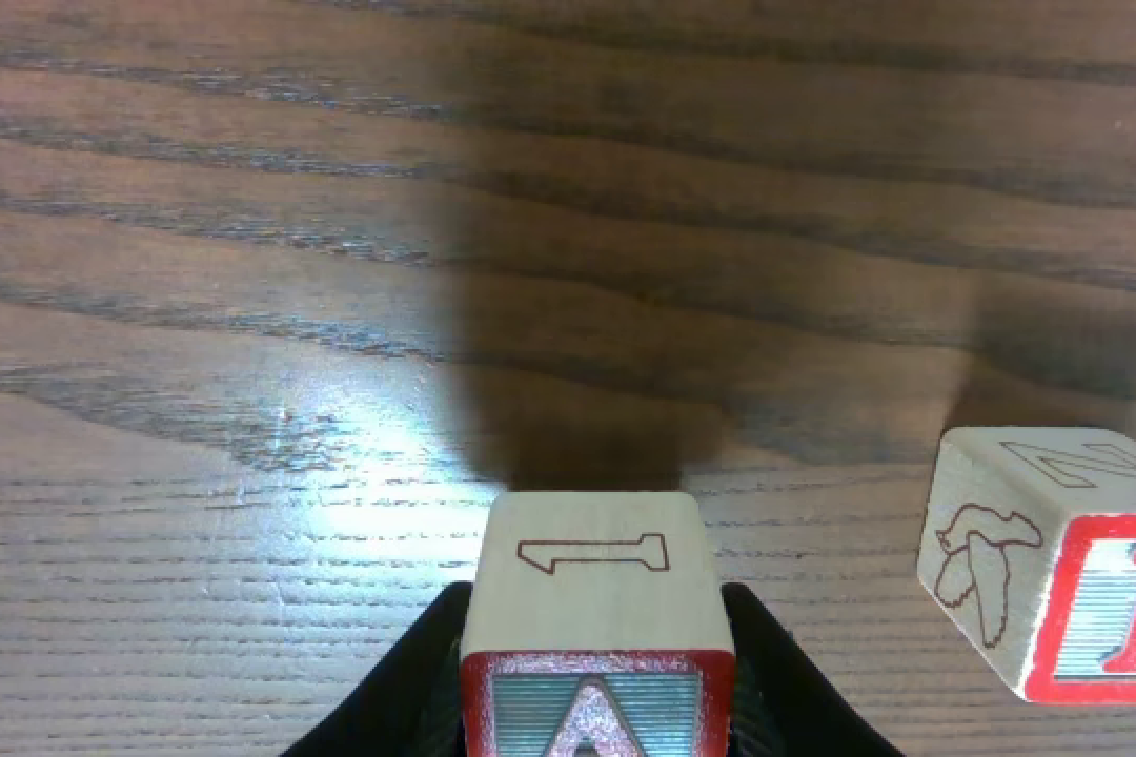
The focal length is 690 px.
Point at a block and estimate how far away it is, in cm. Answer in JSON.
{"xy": [1088, 545], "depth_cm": 8.7}
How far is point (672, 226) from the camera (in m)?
0.102
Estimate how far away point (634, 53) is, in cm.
9.5
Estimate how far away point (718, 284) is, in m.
0.105
